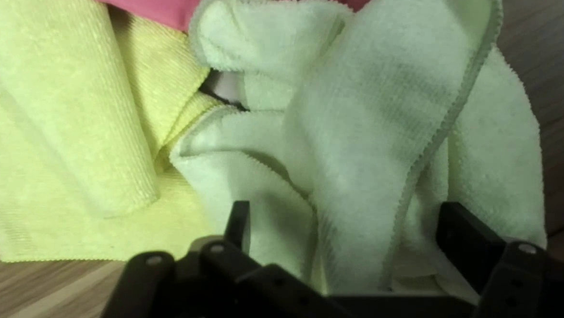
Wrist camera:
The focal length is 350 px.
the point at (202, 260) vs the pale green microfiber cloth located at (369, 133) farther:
The pale green microfiber cloth located at (369, 133)
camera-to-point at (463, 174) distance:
0.142 metres
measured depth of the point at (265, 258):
0.174 metres
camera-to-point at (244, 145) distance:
0.188 metres
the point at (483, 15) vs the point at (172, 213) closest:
The point at (483, 15)
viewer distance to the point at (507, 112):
0.138 metres
